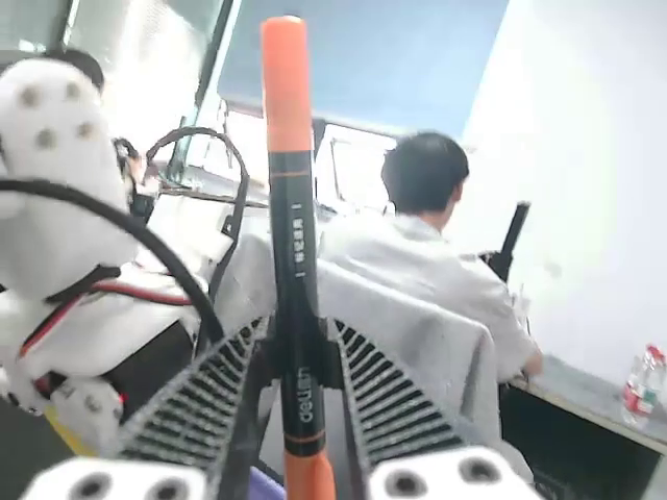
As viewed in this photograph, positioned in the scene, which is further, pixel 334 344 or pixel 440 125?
pixel 440 125

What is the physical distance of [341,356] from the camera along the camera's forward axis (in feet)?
0.36

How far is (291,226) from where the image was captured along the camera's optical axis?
123 mm

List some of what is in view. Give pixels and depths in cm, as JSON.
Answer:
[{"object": "orange cap", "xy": [287, 89], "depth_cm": 11.8}]

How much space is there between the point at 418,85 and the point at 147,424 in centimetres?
217.7

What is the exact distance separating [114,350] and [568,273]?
179.3 cm

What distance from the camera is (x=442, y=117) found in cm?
201.6

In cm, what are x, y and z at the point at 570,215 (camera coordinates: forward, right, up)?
(171.5, 87.9, 11.2)

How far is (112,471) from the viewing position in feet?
0.24

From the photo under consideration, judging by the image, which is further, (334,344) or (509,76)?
(509,76)

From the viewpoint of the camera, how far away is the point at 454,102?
199.3cm

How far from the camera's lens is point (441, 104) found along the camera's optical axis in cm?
202.4

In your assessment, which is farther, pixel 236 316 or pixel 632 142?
pixel 632 142

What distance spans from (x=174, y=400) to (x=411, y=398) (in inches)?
1.84

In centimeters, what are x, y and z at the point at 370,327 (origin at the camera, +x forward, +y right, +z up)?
(60.6, 5.6, -10.5)

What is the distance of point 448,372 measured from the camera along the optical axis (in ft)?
1.88

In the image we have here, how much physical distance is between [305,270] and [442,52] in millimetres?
2152

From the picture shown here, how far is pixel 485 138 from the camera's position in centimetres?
191.6
